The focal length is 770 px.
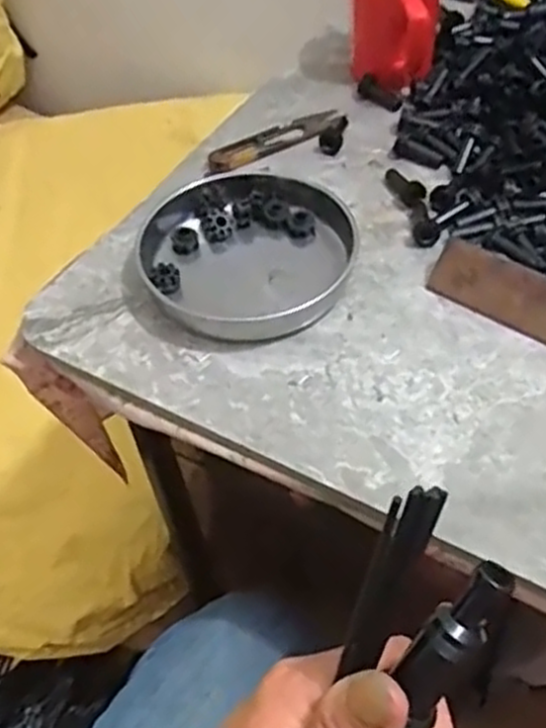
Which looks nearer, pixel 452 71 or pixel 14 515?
pixel 452 71

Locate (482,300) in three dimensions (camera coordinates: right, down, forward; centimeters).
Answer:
(13.5, -4.1, 49.0)

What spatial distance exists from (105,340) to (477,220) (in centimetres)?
26.5

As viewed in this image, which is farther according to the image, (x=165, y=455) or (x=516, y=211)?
(x=165, y=455)

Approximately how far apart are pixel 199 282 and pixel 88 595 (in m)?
0.507

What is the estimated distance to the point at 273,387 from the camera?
1.523 feet

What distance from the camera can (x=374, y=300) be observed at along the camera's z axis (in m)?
0.505

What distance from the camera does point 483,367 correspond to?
0.464 m

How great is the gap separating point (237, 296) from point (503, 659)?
0.760 metres

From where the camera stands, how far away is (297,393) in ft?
1.510

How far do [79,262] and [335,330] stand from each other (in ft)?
0.623

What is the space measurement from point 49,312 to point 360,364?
21.2cm

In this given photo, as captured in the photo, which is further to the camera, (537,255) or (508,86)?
(508,86)

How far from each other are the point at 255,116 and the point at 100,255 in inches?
7.69

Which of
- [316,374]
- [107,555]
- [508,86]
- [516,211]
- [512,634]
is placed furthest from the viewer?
[512,634]

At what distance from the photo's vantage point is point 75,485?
0.939m

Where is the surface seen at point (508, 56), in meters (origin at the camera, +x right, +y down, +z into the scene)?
(0.195, -0.252, 0.640)

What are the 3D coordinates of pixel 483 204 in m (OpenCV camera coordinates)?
(0.149, -0.112, 0.542)

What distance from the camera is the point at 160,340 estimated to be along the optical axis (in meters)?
0.497

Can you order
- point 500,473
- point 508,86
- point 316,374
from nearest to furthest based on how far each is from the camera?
point 500,473
point 316,374
point 508,86

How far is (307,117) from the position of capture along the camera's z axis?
649mm

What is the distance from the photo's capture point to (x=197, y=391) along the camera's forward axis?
1.524ft

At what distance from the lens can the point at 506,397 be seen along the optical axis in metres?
0.449
